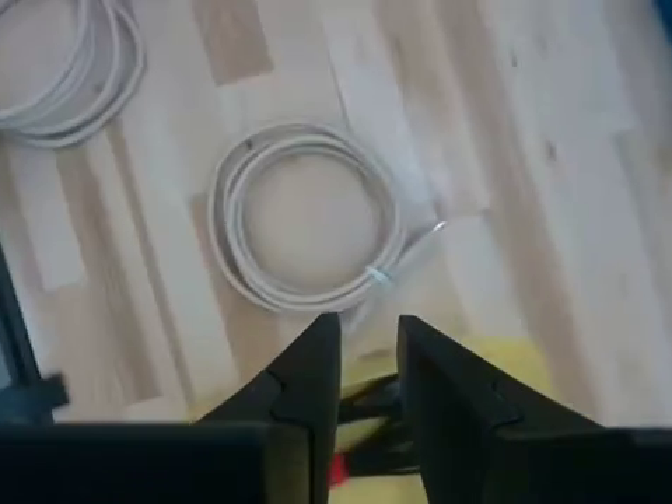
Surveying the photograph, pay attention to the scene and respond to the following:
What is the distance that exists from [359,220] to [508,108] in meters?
0.15

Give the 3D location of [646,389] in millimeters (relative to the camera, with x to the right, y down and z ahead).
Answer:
(244, 109, 357)

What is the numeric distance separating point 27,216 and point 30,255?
0.03 m

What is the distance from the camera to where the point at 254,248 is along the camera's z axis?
34.3 cm

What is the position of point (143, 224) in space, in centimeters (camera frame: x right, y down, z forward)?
(-14.5, -2.0, 33.8)

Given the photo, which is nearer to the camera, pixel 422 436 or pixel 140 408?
pixel 422 436

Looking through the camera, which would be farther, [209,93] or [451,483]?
[209,93]

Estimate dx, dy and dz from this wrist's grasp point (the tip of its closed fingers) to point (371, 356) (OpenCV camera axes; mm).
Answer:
(18, 60, 236)

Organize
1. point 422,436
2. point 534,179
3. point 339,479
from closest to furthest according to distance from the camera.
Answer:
point 422,436, point 339,479, point 534,179

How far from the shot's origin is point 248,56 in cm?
34.4

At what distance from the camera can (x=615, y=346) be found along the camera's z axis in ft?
1.17

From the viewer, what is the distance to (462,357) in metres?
0.08

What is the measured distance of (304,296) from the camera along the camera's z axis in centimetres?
34.3

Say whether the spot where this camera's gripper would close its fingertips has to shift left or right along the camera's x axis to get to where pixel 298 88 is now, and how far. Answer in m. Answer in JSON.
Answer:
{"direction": "left", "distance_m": 0.037}

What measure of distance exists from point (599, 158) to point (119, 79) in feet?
1.23

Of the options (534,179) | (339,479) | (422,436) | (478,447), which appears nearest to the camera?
(478,447)

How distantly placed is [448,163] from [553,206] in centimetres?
8.9

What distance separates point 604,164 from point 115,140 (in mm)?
377

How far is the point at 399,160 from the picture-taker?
0.35 metres

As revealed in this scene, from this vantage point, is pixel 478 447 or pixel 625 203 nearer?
pixel 478 447

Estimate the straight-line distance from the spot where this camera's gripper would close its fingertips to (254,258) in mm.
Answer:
244

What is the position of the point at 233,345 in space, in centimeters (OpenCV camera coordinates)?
(-7.7, 7.0, 34.0)

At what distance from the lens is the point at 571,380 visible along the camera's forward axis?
1.163 ft

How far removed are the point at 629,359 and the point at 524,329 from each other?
8.8cm

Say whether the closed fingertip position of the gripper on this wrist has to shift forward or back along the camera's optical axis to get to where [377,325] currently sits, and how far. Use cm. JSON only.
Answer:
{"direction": "forward", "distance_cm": 23.7}

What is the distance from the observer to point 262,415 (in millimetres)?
60

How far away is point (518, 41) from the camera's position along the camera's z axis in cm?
35.5
